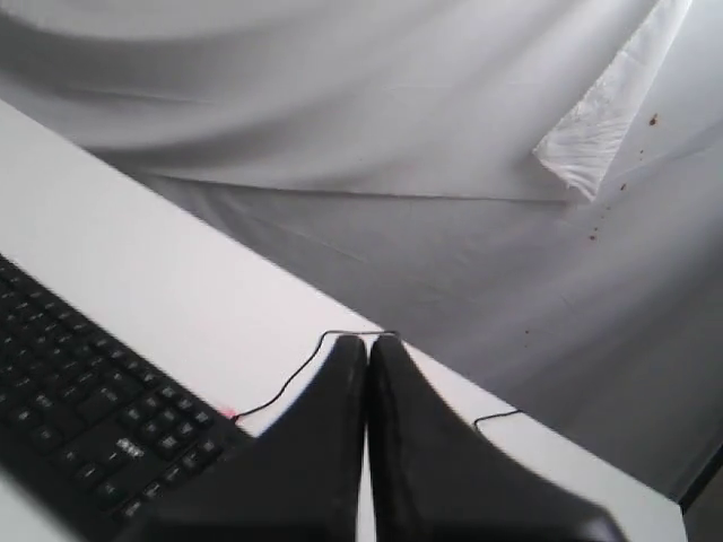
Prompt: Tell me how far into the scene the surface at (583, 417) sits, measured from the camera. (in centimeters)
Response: Looks like 125.5 centimeters.

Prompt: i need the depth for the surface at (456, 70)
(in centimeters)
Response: Close to 112.5 centimeters.

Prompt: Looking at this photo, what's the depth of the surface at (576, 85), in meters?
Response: About 1.079 meters from the camera.

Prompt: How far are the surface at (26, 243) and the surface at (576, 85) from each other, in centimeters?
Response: Around 95.9 centimeters, point to point.

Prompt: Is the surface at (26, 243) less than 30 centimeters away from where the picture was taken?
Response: No.

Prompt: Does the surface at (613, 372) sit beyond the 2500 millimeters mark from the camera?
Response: No.

